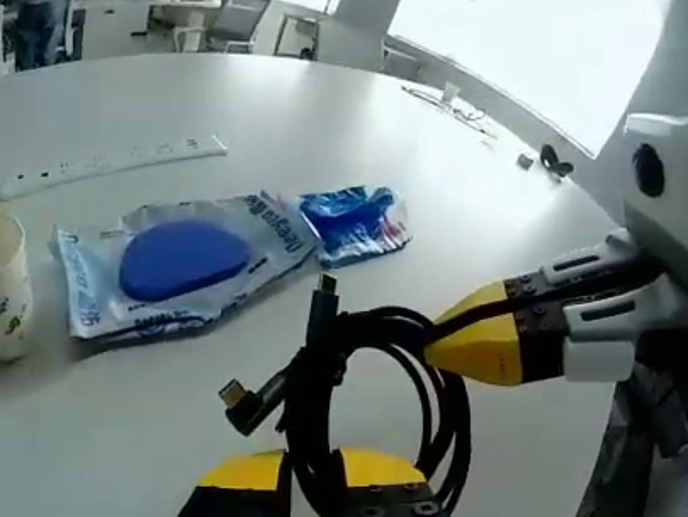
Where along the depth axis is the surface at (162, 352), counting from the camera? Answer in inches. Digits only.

8.3

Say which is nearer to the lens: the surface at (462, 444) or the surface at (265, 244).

surface at (462, 444)

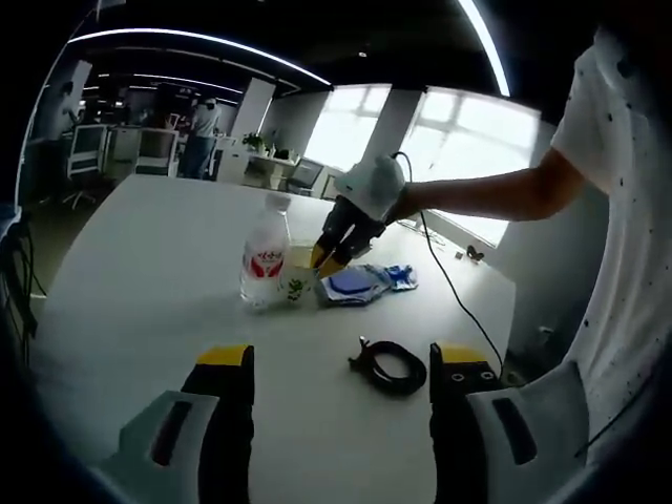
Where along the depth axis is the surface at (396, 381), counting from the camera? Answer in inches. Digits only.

10.2

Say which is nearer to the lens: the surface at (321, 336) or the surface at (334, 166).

surface at (321, 336)

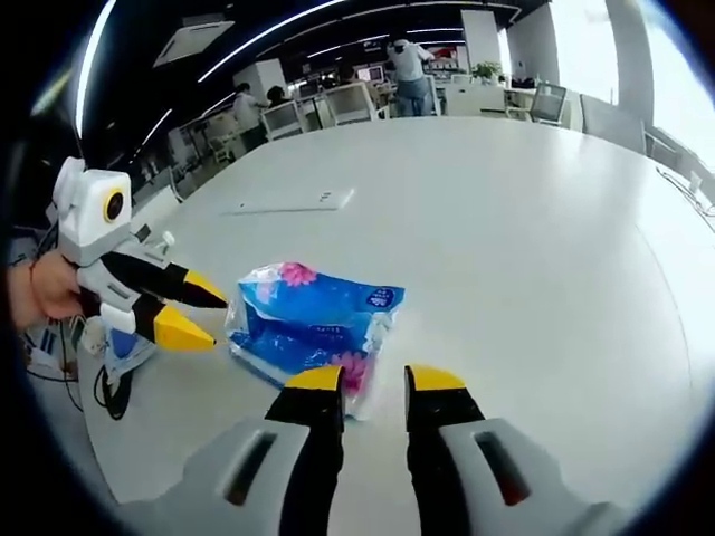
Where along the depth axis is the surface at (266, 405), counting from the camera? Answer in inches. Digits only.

5.3

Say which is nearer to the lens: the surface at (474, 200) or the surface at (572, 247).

surface at (572, 247)

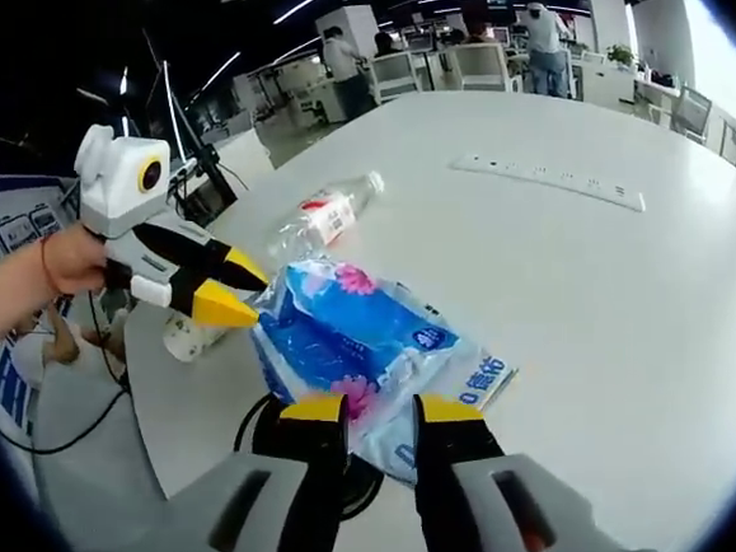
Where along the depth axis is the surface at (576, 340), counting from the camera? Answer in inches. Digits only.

6.0

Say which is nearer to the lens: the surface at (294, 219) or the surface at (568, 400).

surface at (568, 400)

